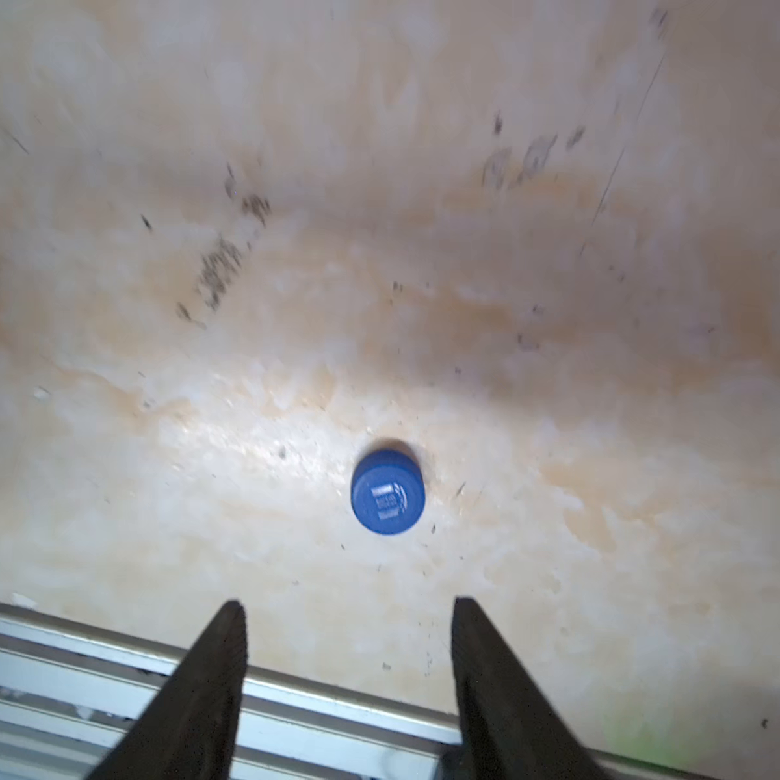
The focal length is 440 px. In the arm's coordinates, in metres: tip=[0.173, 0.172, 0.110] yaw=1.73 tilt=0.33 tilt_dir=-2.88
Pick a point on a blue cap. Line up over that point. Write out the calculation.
Blue cap: at (387, 501)
Where the gripper would land: (360, 484)
Error right in the image ≈ 0.011 m
Error up in the image ≈ -0.006 m
Image right, in the arm's axes = (cos(yaw), sin(yaw)) = (cos(1.73), sin(1.73)) = (-0.159, 0.987)
Image up, in the arm's axes = (-sin(yaw), cos(yaw)) = (-0.987, -0.159)
Move = error right · image right + error up · image up = 0.011 · (-0.159, 0.987) + (-0.006) · (-0.987, -0.159) = (0.004, 0.012) m
Target = tip + move = (0.173, 0.172) + (0.004, 0.012) = (0.177, 0.184) m
Length of the move = √(0.004² + 0.012²) = 0.013 m
Lined up to begin with (within 0.02 m)? 0.013 < 0.02, so yes
